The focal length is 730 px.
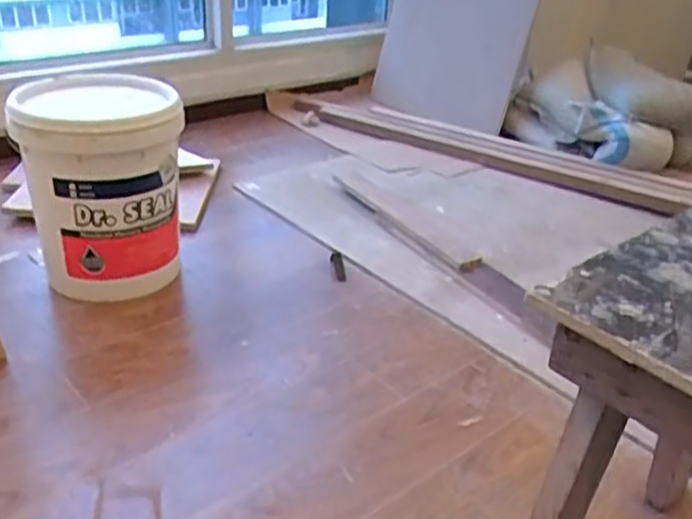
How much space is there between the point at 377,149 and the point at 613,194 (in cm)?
68.3

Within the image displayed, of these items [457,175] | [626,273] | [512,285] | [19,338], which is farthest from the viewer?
[457,175]

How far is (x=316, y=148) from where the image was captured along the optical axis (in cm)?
215.8

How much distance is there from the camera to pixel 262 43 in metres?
2.714

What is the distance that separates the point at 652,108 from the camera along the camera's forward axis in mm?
2083

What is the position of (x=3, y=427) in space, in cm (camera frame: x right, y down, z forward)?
(-53.2, 26.2, 116.3)

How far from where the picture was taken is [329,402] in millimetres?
1216

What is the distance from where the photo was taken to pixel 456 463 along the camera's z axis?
1.105 m

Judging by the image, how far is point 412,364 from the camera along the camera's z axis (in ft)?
4.319

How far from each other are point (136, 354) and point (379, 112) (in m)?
1.291

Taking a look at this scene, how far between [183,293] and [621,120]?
1330 millimetres

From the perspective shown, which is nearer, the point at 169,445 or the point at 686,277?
the point at 686,277

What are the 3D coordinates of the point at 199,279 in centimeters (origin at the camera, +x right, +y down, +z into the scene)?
(-30.0, 4.2, 150.8)

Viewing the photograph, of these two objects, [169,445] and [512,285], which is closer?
[169,445]

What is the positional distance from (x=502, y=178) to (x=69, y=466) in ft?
4.450

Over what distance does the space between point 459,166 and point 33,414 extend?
4.242 feet

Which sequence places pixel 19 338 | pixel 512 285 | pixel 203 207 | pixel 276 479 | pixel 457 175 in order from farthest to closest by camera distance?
pixel 457 175
pixel 203 207
pixel 512 285
pixel 19 338
pixel 276 479

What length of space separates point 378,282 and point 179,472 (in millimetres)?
629

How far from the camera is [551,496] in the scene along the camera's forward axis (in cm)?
78.0

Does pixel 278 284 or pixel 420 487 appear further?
pixel 278 284

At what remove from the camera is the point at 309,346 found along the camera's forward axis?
4.335 ft

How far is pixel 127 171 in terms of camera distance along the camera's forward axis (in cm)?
133.8

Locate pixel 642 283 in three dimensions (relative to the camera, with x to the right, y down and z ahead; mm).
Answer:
(291, 24, 697)
